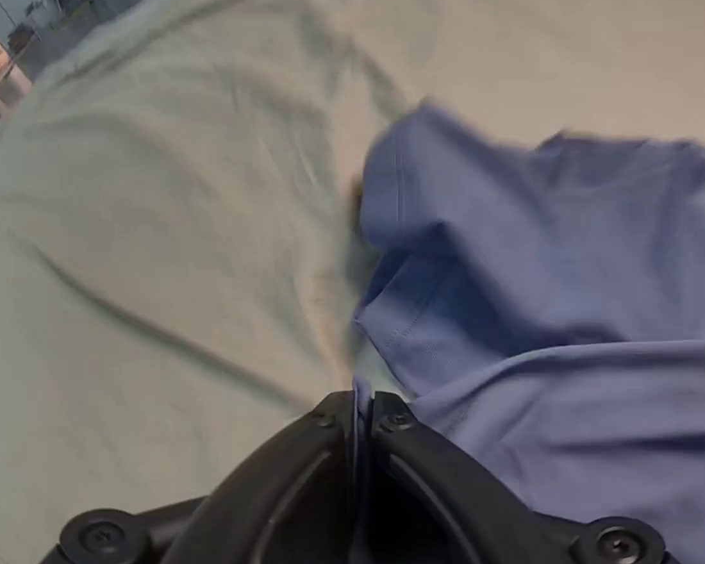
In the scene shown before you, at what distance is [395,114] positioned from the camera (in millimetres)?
204

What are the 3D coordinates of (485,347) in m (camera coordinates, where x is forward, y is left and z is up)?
(0.143, -0.054, -0.028)

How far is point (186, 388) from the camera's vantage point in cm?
17.2

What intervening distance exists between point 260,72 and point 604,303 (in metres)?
0.28

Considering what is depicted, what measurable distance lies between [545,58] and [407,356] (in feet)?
0.73

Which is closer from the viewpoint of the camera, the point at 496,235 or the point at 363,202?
the point at 496,235

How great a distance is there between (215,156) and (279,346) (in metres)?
0.14

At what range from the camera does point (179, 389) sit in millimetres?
172

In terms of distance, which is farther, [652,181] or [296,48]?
[296,48]

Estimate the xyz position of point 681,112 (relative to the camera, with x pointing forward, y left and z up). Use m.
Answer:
(0.158, -0.223, 0.108)

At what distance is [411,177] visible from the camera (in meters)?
0.17

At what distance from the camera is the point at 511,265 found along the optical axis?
5.53 inches

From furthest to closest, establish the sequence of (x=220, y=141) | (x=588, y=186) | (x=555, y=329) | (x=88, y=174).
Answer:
(x=88, y=174), (x=220, y=141), (x=588, y=186), (x=555, y=329)

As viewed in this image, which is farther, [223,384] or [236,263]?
[236,263]

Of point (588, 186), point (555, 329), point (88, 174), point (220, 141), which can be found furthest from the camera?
point (88, 174)

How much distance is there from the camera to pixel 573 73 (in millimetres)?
187

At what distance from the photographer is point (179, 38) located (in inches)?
12.98

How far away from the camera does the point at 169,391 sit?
17.3 cm

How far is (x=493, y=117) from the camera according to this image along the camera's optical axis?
7.39 inches

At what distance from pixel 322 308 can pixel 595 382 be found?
126 millimetres

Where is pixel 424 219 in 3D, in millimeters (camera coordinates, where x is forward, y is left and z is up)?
(154, -31, 27)

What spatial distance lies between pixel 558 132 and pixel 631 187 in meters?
0.05

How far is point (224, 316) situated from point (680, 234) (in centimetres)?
23.9
